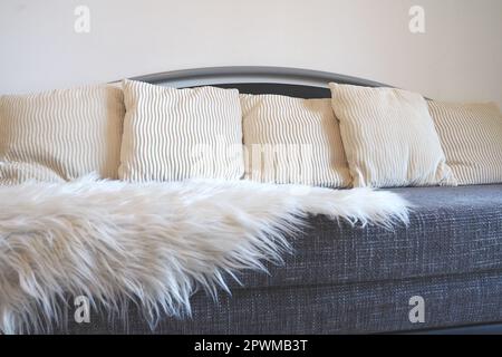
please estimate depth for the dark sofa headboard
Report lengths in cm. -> 180 cm.
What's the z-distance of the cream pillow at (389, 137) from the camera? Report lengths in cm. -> 156 cm.
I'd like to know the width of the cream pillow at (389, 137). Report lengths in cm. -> 37 cm.
